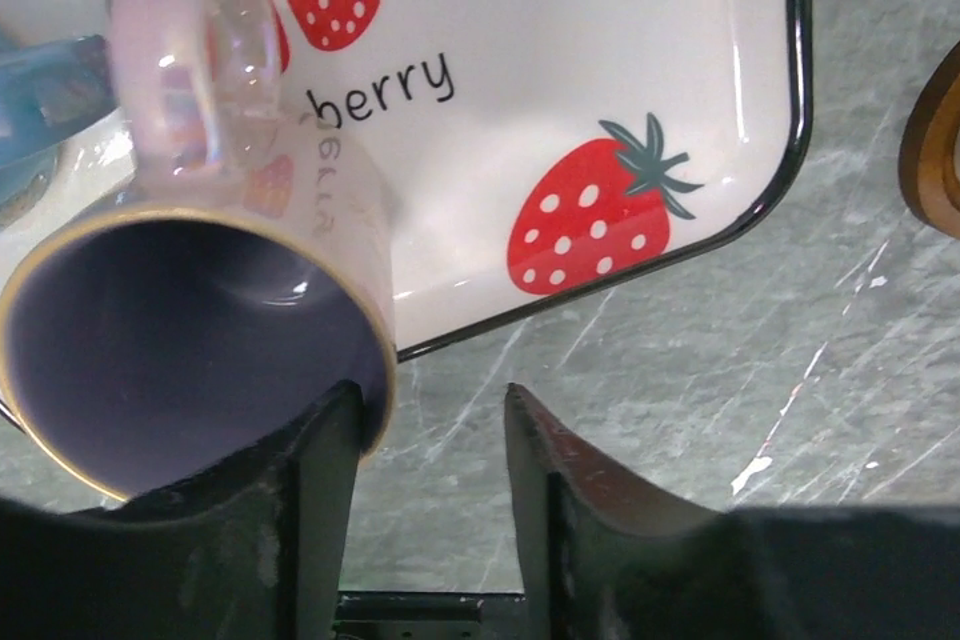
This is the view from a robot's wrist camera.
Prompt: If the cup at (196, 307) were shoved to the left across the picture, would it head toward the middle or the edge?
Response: The edge

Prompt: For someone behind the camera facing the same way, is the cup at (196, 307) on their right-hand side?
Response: No

